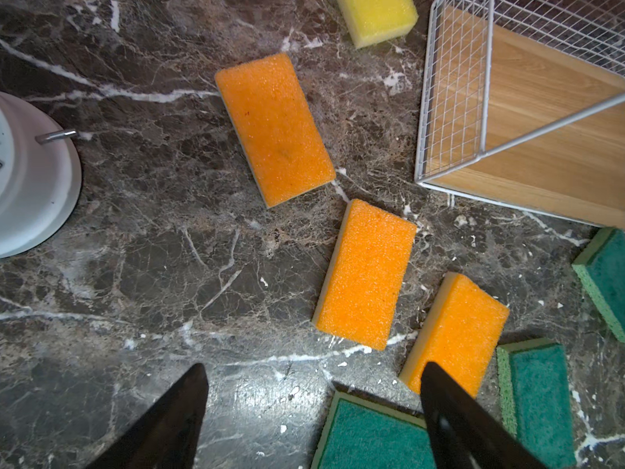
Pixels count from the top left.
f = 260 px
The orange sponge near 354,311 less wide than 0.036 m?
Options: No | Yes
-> No
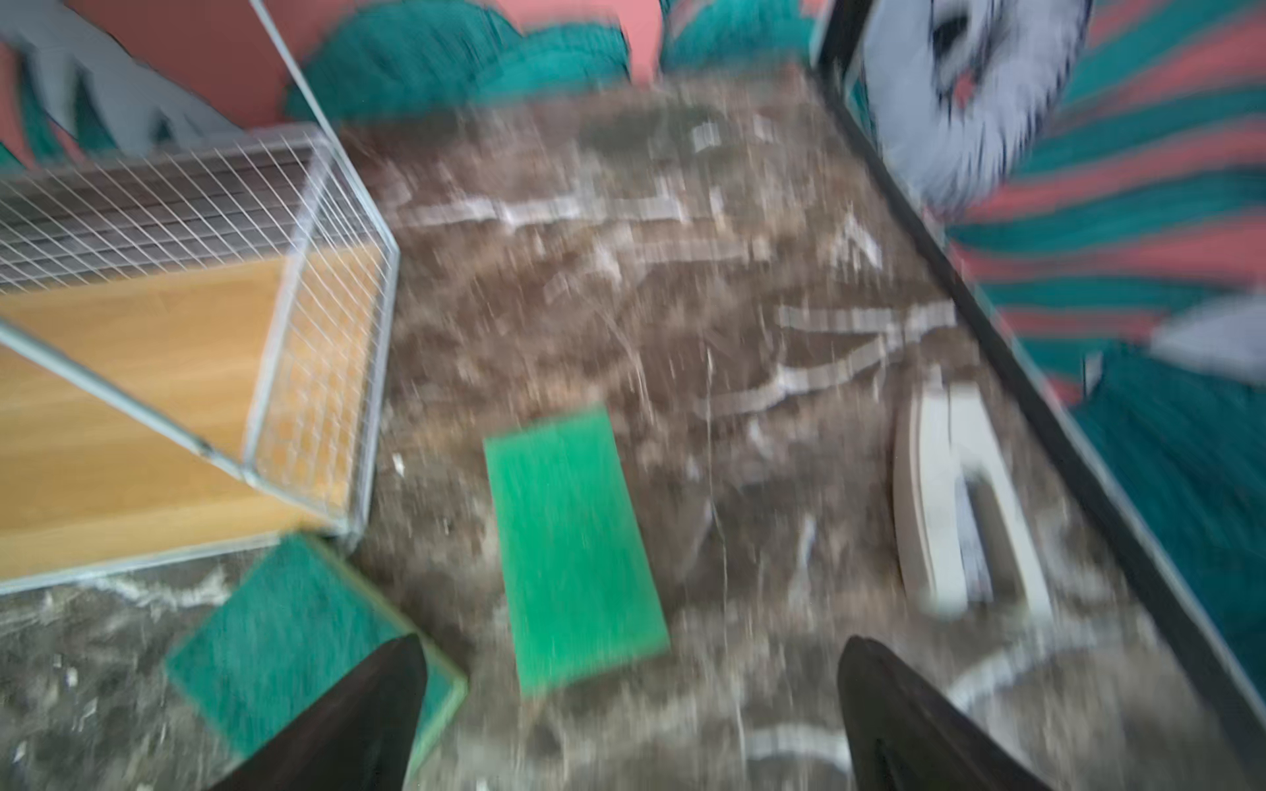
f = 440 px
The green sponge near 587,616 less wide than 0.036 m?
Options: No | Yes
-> No
